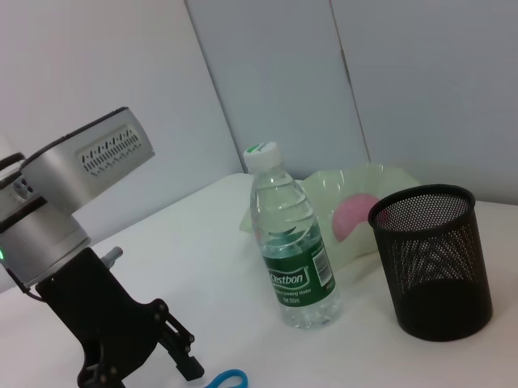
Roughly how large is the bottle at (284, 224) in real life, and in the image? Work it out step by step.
Physical span ≈ 17.9 cm
Edges: (258, 146), (319, 325)
Span in the image = √((319 - 258)² + (325 - 146)²) = 189 px
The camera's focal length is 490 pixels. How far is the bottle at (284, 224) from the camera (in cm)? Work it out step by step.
Depth = focal length × physical span / span in the image = 490 × 17.9 / 189 = 46.4 cm
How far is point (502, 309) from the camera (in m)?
0.408
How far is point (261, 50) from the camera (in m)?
0.814
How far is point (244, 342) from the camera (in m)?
0.478
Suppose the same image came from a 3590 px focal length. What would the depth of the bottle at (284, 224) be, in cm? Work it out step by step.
Depth = focal length × physical span / span in the image = 3590 × 17.9 / 189 = 340.0 cm
